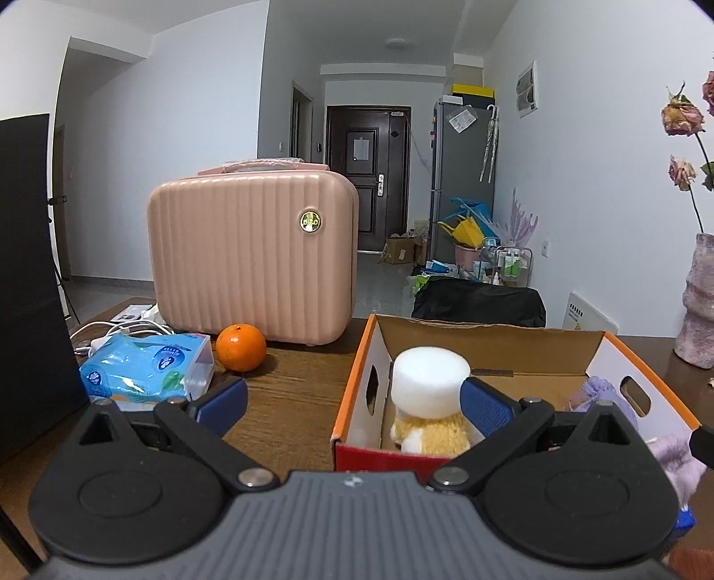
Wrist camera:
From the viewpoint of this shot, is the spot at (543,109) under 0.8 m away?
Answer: nope
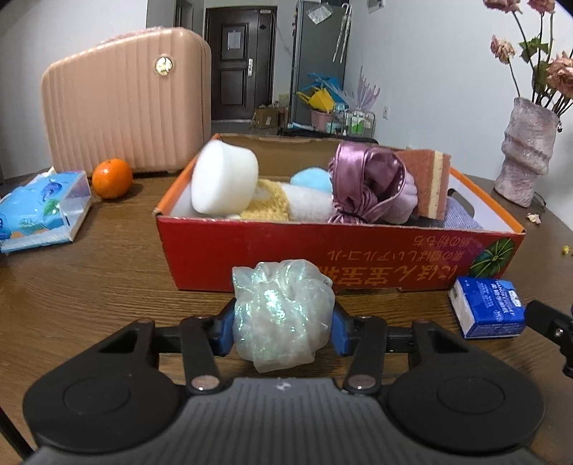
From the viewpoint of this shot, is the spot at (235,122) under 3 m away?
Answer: nope
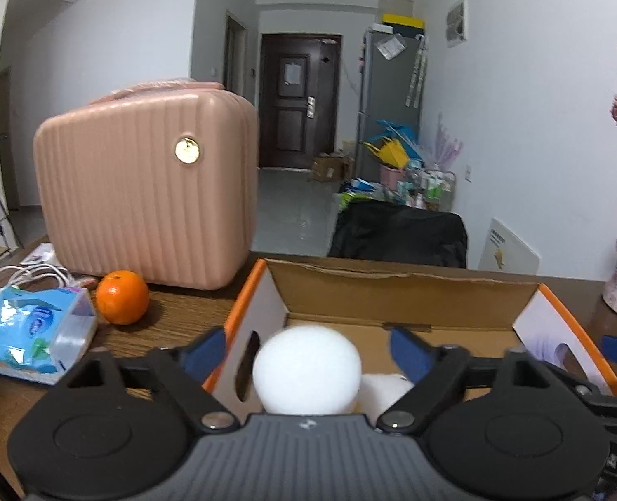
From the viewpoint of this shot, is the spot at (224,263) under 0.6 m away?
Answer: yep
